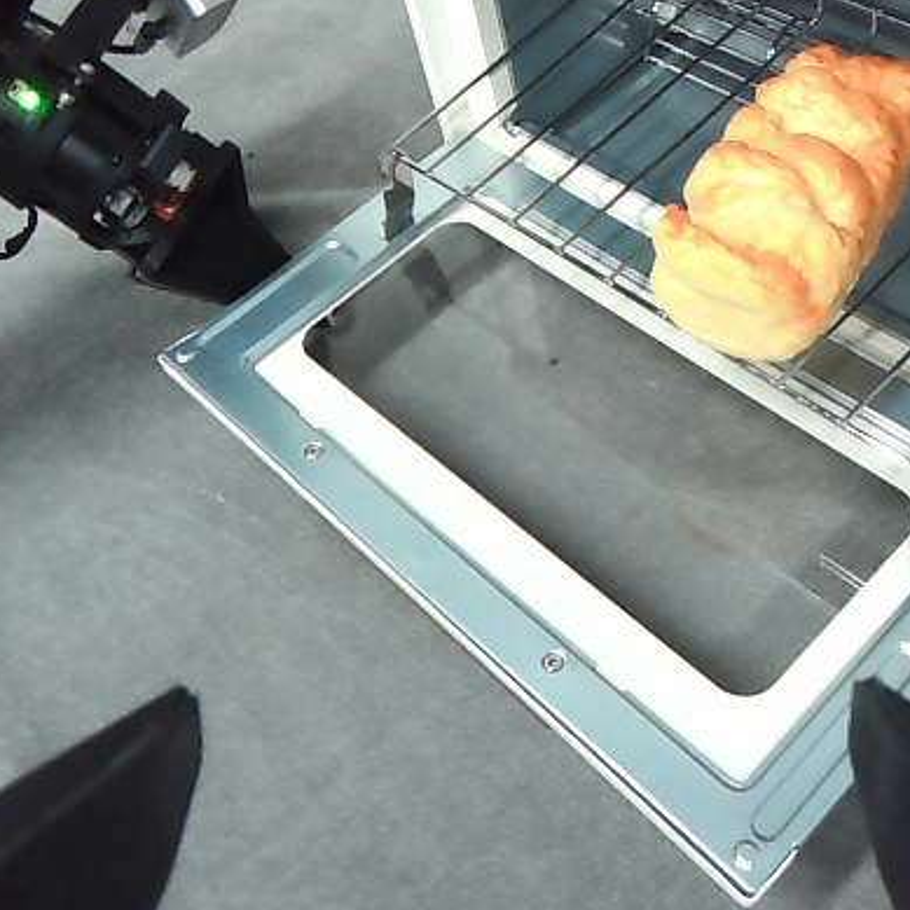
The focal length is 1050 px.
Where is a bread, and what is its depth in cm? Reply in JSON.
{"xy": [794, 197], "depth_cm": 29.3}
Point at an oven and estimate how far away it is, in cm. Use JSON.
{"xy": [679, 539], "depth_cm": 38.2}
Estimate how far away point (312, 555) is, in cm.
40.5
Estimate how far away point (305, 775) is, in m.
0.355
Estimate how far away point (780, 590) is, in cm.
36.5
